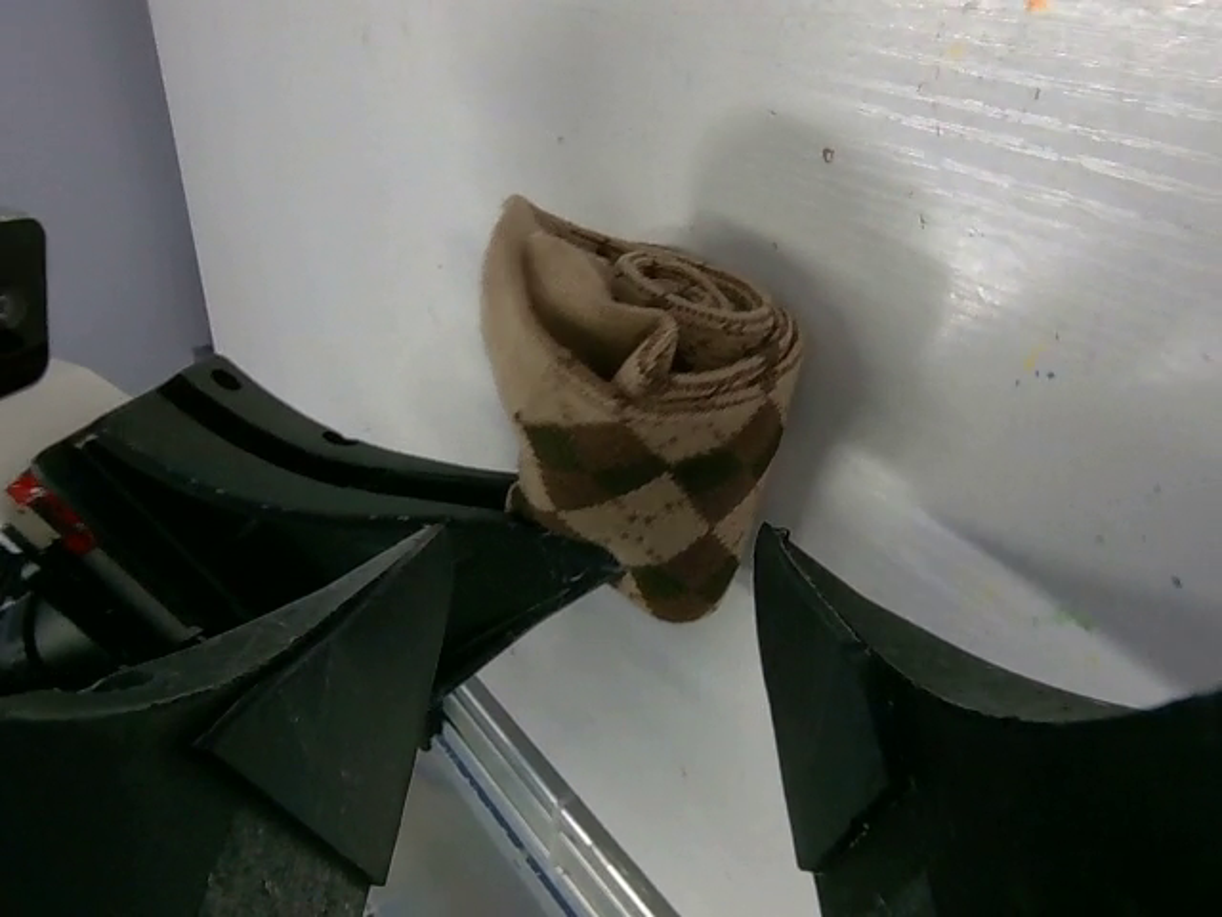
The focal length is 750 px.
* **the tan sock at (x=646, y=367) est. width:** 6 centimeters
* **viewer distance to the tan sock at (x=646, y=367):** 14 centimeters
